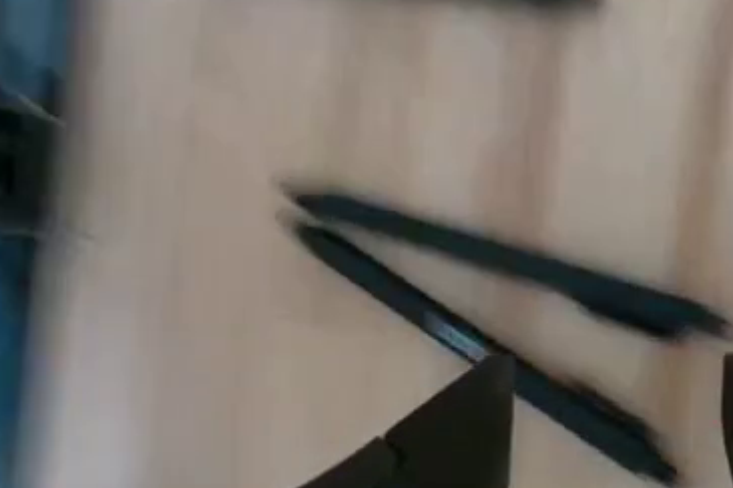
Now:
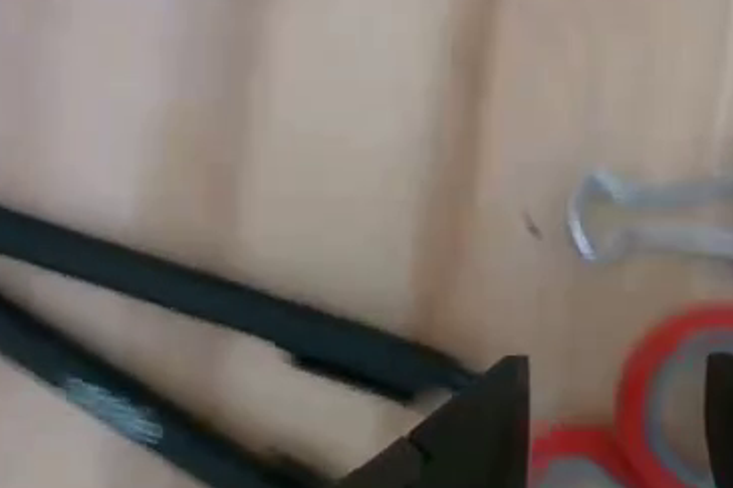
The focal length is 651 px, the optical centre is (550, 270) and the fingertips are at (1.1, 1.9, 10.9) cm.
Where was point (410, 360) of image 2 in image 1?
[671, 308]
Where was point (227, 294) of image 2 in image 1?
[542, 259]
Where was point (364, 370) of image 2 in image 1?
[637, 315]
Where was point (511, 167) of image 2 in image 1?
out of view
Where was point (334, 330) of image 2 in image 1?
[618, 284]
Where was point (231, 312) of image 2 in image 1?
[545, 271]
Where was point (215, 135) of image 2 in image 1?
[528, 152]
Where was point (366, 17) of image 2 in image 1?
[636, 64]
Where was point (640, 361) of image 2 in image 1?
out of view
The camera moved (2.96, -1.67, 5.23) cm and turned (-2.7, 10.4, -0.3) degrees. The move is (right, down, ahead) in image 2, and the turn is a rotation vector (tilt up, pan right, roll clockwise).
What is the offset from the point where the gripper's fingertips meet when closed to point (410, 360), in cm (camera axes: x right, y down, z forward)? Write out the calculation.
Match in image 1: (671, 308)
Lens distortion: small
With the camera's turn undone = (671, 308) rotated by (2.7, -10.4, 0.3) degrees = (551, 277)
Shift in x = 551 - 410 = 141 px
Pixels from centre = 551 - 550 = 1 px
Depth = (focal length × move right - pixels from centre × move ahead) / shift = (651 × 2.96 - 1 × 5.23) / 141 = (1926.96 - 5.23) / 141 = 1921.73 / 141 = 13.6 cm
Right of the camera = (x - centre x) × depth / focal length = (410 - 550) × 13.6 / 651 = -2.9 cm
Down from the camera = (y - centre y) × depth / focal length = (360 - 270) × 13.6 / 651 = 1.9 cm
From the fingertips = (right, down, depth) - fingertips = (-2.9, 1.9, 13.6) - (1.1, 1.9, 10.9) = (-4.0, 0.0, 2.7) cm
Between the fingers? no
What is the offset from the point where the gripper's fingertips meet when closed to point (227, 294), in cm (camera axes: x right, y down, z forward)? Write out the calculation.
Match in image 1: (542, 259)
Lens distortion: small
With the camera's turn undone = (542, 259) rotated by (2.7, -10.4, 0.3) degrees = (422, 227)
Shift in x = 422 - 227 = 195 px
Pixels from centre = 422 - 550 = -128 px
Depth = (focal length × move right - pixels from centre × move ahead) / shift = (651 × 2.96 - (-128) × 5.23) / 195 = (1926.96 - (-669.44)) / 195 = 2596.4 / 195 = 13.3 cm
Right of the camera = (x - centre x) × depth / focal length = (227 - 550) × 13.3 / 651 = -6.6 cm
Down from the camera = (y - centre y) × depth / focal length = (294 - 270) × 13.3 / 651 = 0.5 cm
From the fingertips = (right, down, depth) - fingertips = (-6.6, 0.5, 13.3) - (1.1, 1.9, 10.9) = (-7.7, -1.4, 2.4) cm
Between the fingers? no
